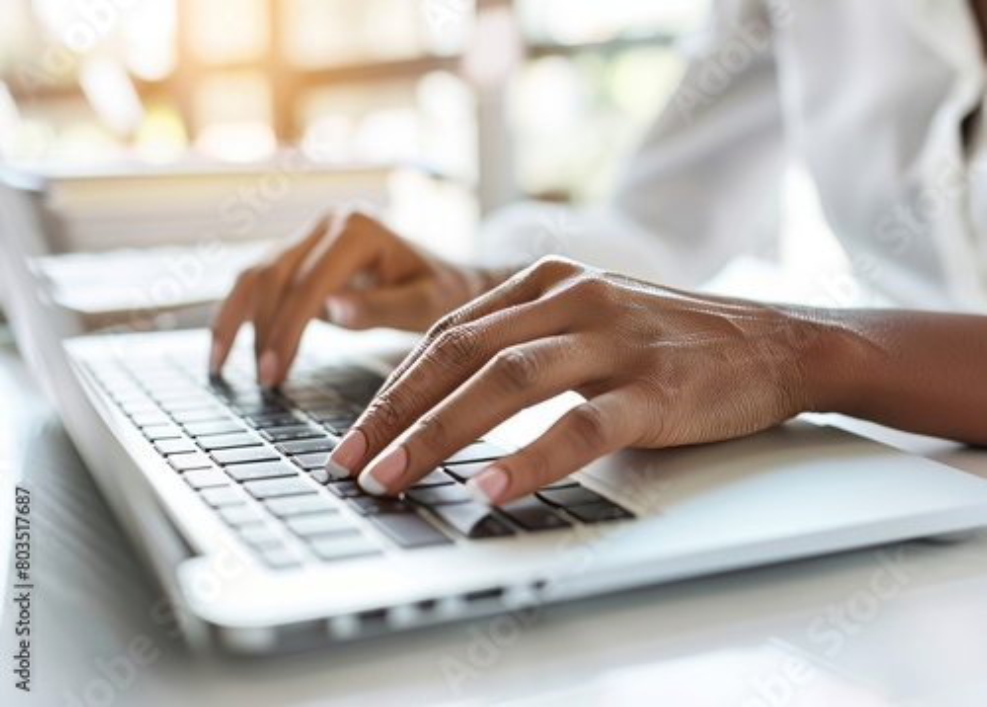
- the keyboard key at (472, 520) max extent: 2.4 cm
- the keyboard key at (472, 520) depth estimate: 52.7 cm
